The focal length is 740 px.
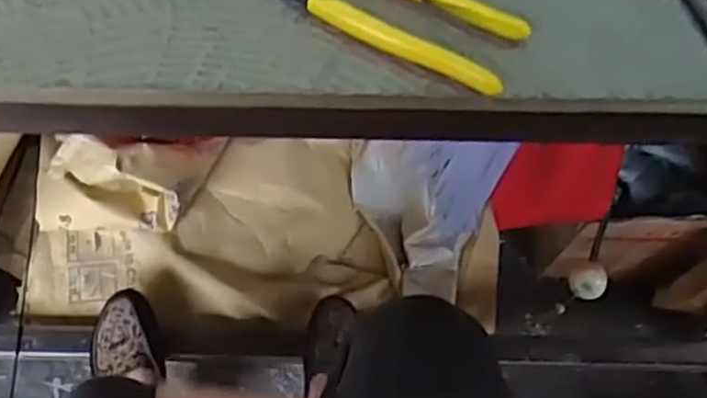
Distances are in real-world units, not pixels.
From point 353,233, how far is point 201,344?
290 millimetres

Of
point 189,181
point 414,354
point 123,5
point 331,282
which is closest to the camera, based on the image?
point 123,5

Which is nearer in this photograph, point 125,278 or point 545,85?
point 545,85

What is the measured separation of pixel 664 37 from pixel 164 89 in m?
0.263

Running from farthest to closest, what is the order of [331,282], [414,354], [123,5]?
[331,282], [414,354], [123,5]

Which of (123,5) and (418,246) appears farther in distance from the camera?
(418,246)

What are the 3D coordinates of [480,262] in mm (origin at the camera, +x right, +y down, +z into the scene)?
(201, 101, 1201)

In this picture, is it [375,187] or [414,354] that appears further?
[375,187]

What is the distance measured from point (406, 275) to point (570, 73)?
28.37 inches

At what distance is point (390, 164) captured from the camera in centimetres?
113.3

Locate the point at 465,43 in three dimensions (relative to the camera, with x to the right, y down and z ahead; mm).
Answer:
(58, -80, 385)

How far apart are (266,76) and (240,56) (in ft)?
0.061

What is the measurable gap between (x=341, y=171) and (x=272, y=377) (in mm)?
329

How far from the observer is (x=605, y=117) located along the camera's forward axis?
1.309ft

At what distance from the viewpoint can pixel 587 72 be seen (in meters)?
0.388

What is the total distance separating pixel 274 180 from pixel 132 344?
1.066 feet

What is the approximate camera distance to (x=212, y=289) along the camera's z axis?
3.317 feet

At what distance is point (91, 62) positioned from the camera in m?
0.358

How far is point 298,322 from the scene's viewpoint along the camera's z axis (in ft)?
3.257

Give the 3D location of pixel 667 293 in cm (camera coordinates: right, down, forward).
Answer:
(47.1, 14.2, 115.9)

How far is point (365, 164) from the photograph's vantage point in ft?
3.761

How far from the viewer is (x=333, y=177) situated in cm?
115.1

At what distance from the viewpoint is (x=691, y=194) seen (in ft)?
3.579
